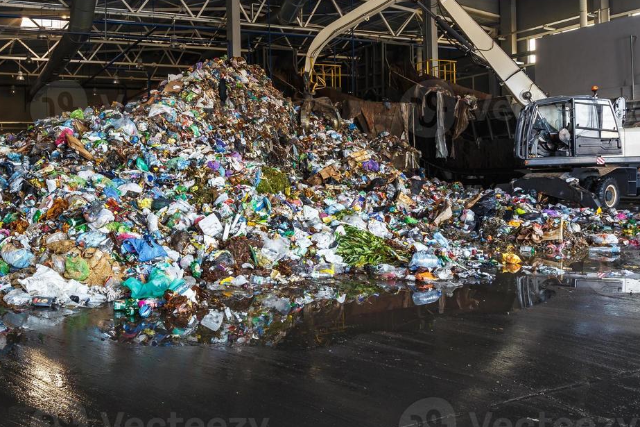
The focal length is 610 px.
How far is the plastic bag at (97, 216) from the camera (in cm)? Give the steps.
Opposite edges: (88, 224), (111, 211)
Physical size: about 27.3 cm
Size in the image = sqrt((111 - 88)^2 + (224 - 211)^2) = 26 px
Depth = focal length * physical size / size in the image = 610 * 27.3 / 26 = 640.5 cm
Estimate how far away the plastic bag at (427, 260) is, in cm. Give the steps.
Opposite edges: (409, 262), (441, 262)
Physical size: about 32.6 cm
Size in the image = 441 - 409 = 32 px
Depth = focal length * physical size / size in the image = 610 * 32.6 / 32 = 621.4 cm
